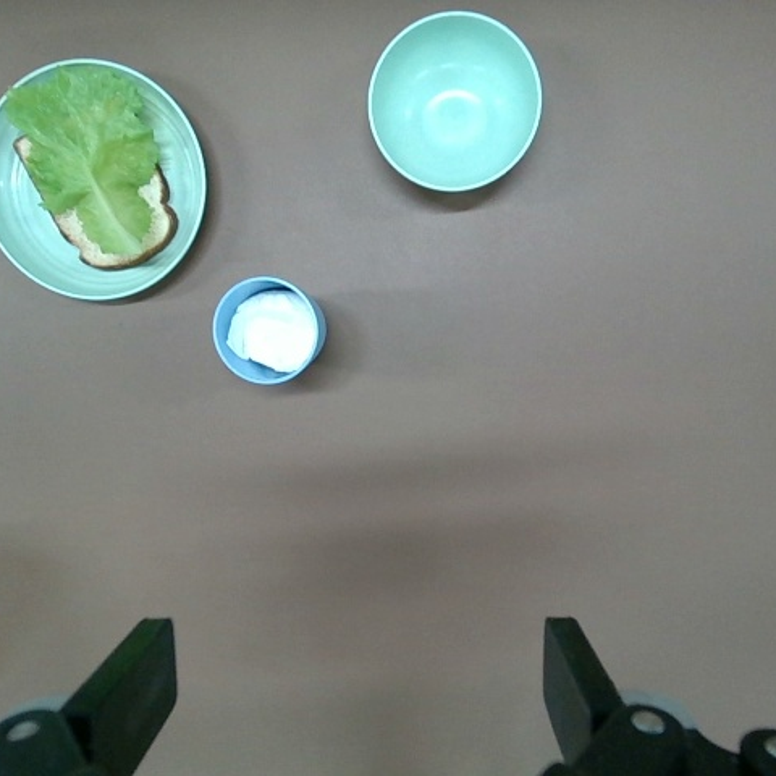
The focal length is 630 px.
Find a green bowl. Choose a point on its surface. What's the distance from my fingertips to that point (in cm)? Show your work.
Where the fingertips would meet: pixel (361, 631), depth: about 16.4 cm
Green bowl: pixel (455, 96), depth: about 52.4 cm
Forward = object depth - fingertip depth = 52.4 - 16.4 = 36.0 cm
Right of the fingertips: about 5.6 cm
Down from the fingertips: about -31.4 cm
Total distance = sqrt(forward^2 + right^2 + down^2) = sqrt(36.0^2 + 5.6^2 + (-31.4)^2) = 48.1 cm
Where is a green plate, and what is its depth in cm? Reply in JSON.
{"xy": [25, 230], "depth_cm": 54.7}
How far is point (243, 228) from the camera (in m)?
0.554
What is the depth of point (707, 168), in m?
0.533
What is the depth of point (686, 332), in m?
0.550
